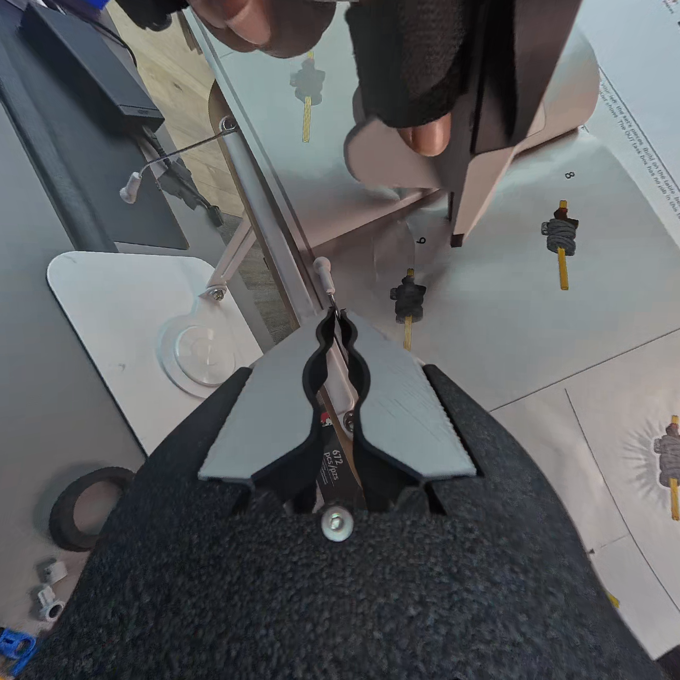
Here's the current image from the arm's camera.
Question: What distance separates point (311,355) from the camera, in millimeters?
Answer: 100 millimeters

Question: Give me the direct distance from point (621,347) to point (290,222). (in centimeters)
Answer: 19.6 centimeters

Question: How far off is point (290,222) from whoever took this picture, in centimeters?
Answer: 16.1 centimeters

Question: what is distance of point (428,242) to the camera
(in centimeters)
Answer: 16.7 centimeters

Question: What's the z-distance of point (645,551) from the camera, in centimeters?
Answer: 14.4 centimeters

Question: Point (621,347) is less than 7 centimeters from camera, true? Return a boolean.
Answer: false

